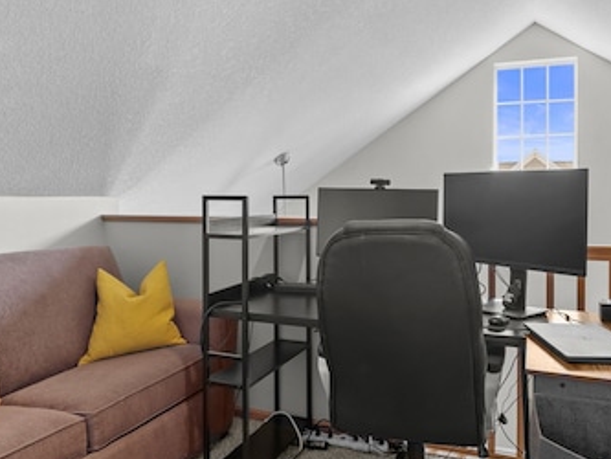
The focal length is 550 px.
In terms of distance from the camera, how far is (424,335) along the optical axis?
1.61m

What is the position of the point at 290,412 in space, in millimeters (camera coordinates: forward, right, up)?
(2857, -67, -913)

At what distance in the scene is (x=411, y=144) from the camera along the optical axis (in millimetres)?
5867

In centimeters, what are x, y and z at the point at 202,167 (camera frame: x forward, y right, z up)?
(363, -66, 41)

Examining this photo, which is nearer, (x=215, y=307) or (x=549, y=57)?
(x=215, y=307)

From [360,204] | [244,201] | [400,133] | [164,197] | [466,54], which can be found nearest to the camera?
[244,201]

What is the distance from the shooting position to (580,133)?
530 cm

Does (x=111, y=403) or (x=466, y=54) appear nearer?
(x=111, y=403)

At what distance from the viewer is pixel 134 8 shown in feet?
6.65

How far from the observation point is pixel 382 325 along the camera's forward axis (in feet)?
5.42

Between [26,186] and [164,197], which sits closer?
[26,186]

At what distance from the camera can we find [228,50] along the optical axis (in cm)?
261

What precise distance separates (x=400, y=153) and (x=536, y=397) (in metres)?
4.57

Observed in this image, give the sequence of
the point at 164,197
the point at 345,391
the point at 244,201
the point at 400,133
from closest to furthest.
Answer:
the point at 345,391 < the point at 244,201 < the point at 164,197 < the point at 400,133

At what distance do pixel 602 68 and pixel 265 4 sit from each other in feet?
13.5

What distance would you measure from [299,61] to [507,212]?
160 cm

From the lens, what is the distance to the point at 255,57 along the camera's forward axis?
2.82m

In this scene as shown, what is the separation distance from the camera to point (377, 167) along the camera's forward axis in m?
6.05

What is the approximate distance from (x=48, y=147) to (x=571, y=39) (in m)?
4.78

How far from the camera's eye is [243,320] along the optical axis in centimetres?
220

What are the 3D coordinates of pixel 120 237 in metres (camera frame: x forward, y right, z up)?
(3.19, -1.04, -0.04)

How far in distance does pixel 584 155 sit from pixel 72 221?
4663mm

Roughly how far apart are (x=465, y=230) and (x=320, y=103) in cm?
194
